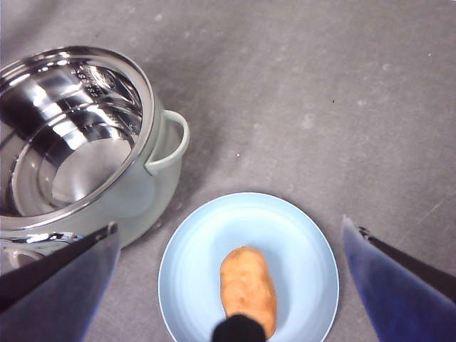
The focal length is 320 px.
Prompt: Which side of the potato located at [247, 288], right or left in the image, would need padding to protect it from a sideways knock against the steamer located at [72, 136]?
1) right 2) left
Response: 2

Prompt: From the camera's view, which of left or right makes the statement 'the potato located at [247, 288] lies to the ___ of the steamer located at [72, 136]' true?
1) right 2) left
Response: 1

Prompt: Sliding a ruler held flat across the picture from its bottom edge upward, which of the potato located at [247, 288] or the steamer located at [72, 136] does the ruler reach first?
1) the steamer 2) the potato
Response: 2

